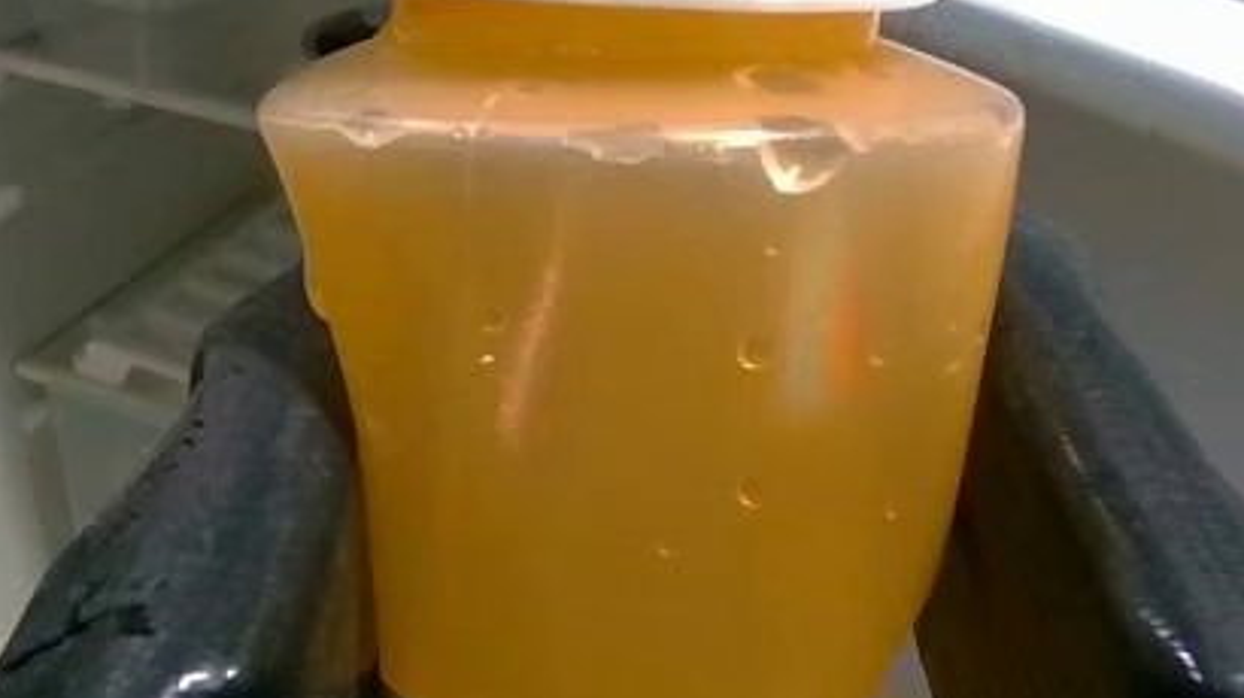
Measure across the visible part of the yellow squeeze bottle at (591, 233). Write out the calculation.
True size ≈ 3.8 cm
Edges: (304, 233), (1002, 233)
Size in pixels = 1002 - 304 = 698 px
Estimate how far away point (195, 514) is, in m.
0.061
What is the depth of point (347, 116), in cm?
6.5
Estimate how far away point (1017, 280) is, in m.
0.073
